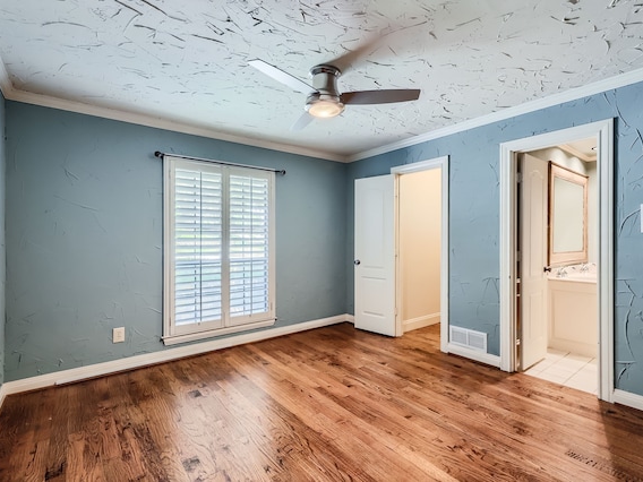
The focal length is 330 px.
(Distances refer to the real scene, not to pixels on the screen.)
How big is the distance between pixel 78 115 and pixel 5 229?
1.12 meters

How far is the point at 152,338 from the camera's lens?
132 inches

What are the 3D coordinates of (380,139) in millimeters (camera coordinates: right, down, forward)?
(722, -1228, 4039)

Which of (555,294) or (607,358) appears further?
(555,294)

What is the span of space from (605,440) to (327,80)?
113 inches

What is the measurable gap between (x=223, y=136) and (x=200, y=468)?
10.4 feet

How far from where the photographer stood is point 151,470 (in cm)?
182

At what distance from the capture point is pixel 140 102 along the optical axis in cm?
292

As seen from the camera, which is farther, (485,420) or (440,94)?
(440,94)

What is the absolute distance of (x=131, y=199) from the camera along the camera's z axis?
10.6 feet

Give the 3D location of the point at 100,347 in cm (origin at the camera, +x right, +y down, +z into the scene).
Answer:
(-202, 98, 308)

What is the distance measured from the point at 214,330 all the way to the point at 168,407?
1.24 meters

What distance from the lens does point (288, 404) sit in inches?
99.4

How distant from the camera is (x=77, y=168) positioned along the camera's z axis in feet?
9.76

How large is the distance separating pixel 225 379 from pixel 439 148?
3.20m

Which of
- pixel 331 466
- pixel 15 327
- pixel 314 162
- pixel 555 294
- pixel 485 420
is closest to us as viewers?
pixel 331 466

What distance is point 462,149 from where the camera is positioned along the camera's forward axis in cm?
347

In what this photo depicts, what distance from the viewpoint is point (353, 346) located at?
386 centimetres

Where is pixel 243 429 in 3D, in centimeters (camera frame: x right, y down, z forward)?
(-51, 124, 220)

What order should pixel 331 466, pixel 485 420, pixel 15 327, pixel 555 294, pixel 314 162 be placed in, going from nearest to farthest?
1. pixel 331 466
2. pixel 485 420
3. pixel 15 327
4. pixel 555 294
5. pixel 314 162

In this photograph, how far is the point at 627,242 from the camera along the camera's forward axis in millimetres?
2410

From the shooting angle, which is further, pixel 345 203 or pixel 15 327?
pixel 345 203

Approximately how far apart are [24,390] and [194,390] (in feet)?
4.43
